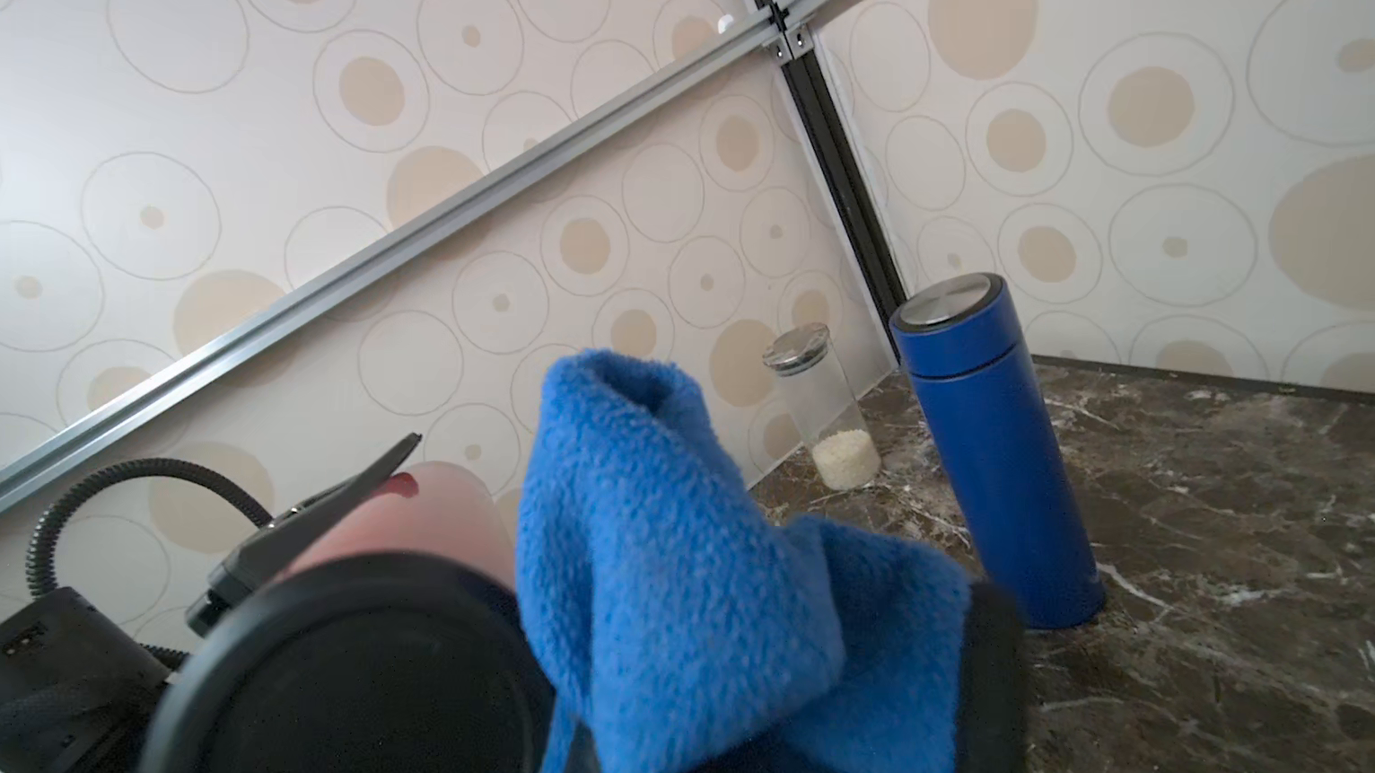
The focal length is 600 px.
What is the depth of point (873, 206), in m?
0.770
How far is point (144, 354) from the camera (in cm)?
55.8
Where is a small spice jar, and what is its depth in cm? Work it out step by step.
Position in the image: (801, 356)
Endpoints: (789, 330), (853, 487)
Size in pixels = sqrt((853 - 789)**2 + (487 - 330)**2) = 170 px
Real size ~ 16.6 cm
Depth = focal length * real size / size in pixels = 600 * 16.6 / 170 = 58.6 cm
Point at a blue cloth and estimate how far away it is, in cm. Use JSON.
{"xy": [717, 630], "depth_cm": 7.2}
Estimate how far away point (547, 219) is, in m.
0.663
